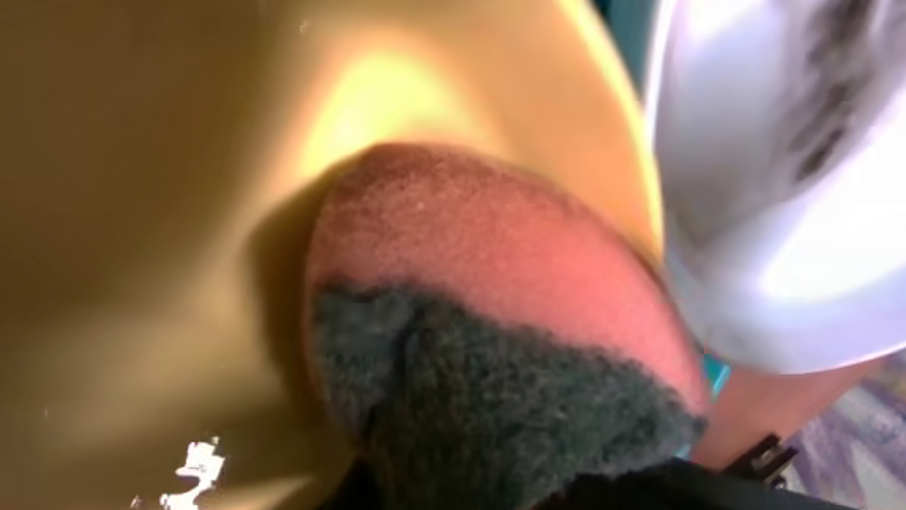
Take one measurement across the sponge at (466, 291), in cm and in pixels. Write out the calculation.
True size ≈ 5.8 cm
Opposite edges: (396, 144), (561, 487)
Size in the image = √((561 − 396)² + (487 − 144)²) = 381 px
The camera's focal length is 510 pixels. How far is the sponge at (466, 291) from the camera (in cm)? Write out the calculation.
Distance from the camera = focal length × true size / size in the image = 510 × 5.8 / 381 = 7.8 cm
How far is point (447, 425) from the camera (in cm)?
6.8
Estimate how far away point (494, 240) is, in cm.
7.9
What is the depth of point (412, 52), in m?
0.079
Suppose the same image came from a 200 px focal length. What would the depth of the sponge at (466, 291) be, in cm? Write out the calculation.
Distance from the camera = focal length × true size / size in the image = 200 × 5.8 / 381 = 3.0 cm
